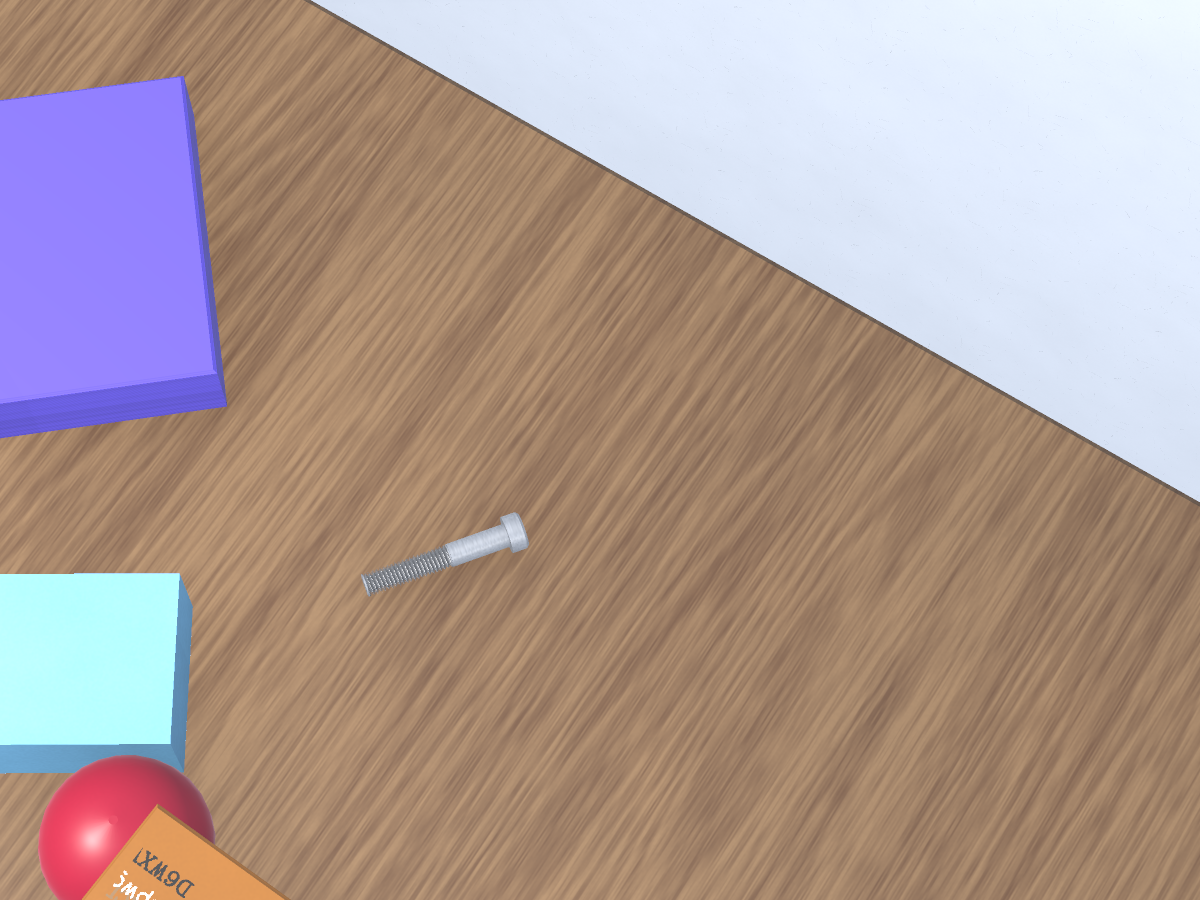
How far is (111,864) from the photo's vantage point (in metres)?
0.525

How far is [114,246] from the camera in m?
0.690

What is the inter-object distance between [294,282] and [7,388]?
80mm

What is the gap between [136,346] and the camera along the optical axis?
2.231 feet

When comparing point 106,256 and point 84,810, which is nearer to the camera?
point 84,810

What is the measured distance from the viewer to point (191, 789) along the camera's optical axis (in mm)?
631

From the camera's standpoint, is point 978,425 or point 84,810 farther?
point 978,425

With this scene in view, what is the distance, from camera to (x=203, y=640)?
2.212 ft

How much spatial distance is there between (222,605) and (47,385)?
6.8 centimetres

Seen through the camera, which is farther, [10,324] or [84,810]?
[10,324]

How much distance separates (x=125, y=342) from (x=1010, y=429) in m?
0.220

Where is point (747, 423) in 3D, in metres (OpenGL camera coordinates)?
(0.037, 0.007, -0.697)

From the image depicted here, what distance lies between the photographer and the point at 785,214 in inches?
48.78

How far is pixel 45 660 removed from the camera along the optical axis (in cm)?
64.7

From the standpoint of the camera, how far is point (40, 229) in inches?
27.25

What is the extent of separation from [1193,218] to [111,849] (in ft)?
1.881

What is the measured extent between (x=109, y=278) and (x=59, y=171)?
3.3 cm

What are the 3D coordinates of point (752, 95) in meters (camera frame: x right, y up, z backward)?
(0.064, 0.148, -1.166)

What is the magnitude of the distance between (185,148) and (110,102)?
24 millimetres

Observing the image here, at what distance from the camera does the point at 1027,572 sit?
682 millimetres

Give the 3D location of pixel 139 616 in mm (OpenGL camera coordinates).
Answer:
(-108, -39, -651)
